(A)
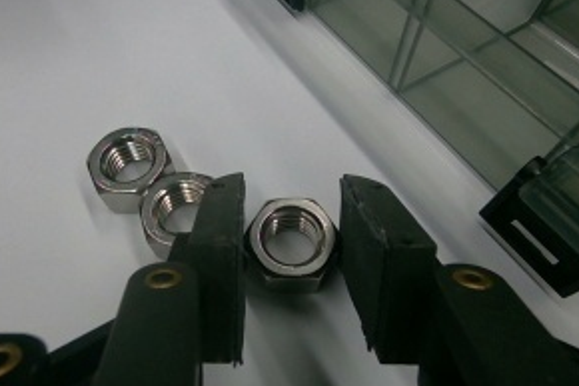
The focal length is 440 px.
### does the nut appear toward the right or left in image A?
left

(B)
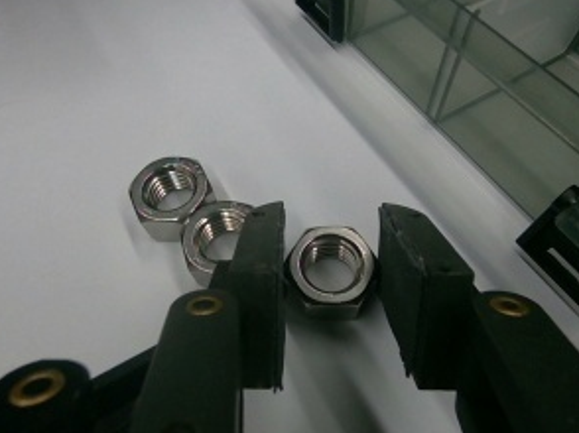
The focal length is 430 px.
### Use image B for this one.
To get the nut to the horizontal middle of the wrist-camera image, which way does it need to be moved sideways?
right

